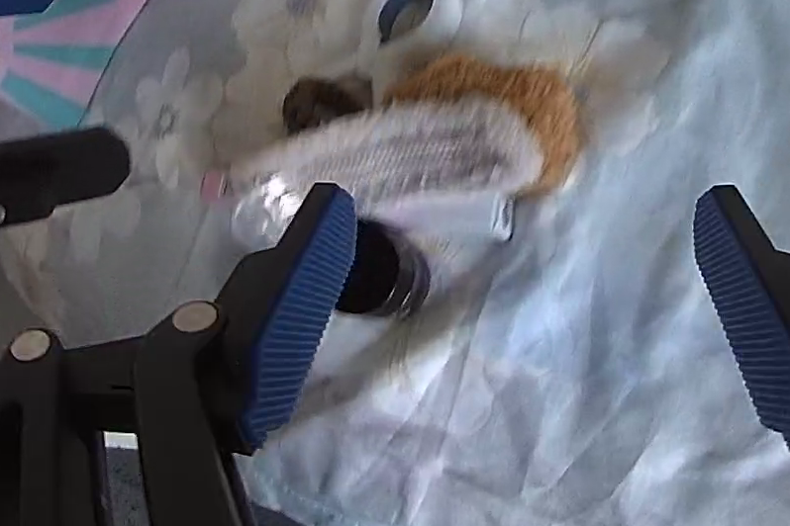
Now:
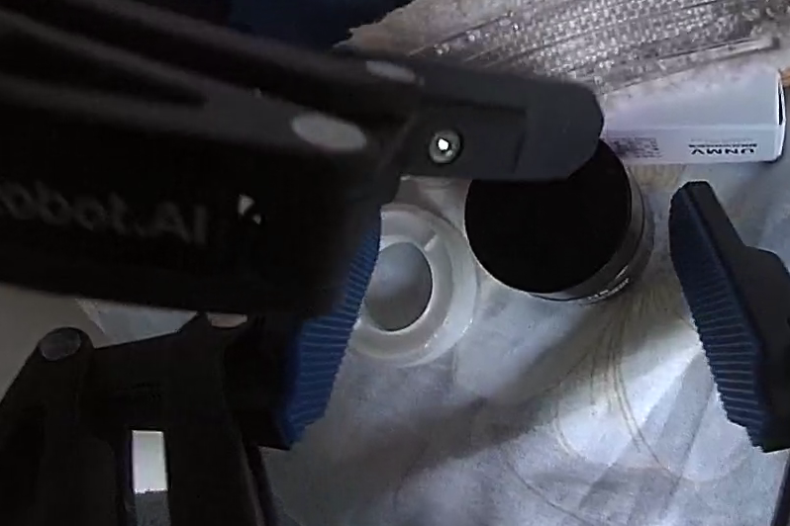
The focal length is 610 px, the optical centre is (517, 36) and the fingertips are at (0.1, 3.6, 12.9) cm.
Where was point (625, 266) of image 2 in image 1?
[404, 300]
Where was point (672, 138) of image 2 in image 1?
[436, 225]
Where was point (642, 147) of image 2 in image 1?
[420, 228]
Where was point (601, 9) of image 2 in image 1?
[385, 152]
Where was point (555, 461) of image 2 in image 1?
[371, 417]
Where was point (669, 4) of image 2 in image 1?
[425, 153]
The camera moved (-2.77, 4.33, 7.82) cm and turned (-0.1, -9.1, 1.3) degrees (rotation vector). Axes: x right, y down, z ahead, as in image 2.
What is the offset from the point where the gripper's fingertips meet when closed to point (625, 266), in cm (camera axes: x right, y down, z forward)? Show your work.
Same point in image 1: (404, 300)
Lens distortion: too large to triangulate
Estimated depth ≈ 11.5 cm
Right of the camera ≈ 2.2 cm
Down from the camera ≈ 4.6 cm
Offset = (right, down, depth) − fingertips = (2.2, 4.6, 11.5) − (0.1, 3.6, 12.9) = (2.1, 1.0, -1.4) cm
Between the fingers? maybe
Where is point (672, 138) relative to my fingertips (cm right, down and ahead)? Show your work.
Same point in image 1: (436, 225)
Lens distortion: too large to triangulate
Estimated depth ≈ 12.3 cm
Right of the camera = (x − centre x) × depth ÷ focal length = (672 − 517) × 12.3 ÷ 610 = 3.1 cm
Down from the camera = (y − centre y) × depth ÷ focal length = (138 − 36) × 12.3 ÷ 610 = 2.1 cm
Offset = (right, down, depth) − fingertips = (3.1, 2.1, 12.3) − (0.1, 3.6, 12.9) = (3.0, -1.5, -0.6) cm
Between the fingers? maybe
